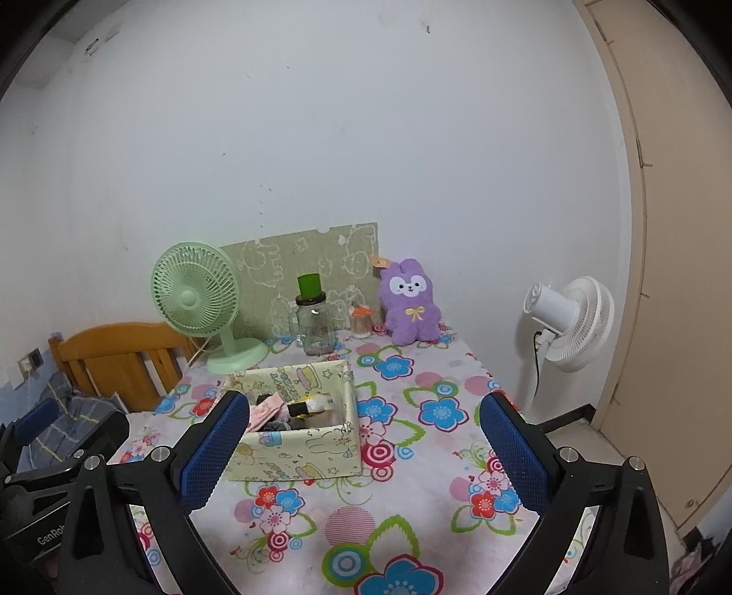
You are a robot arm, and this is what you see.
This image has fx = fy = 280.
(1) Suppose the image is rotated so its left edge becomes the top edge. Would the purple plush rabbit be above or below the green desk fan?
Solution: below
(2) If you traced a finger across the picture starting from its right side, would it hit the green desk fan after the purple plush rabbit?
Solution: yes
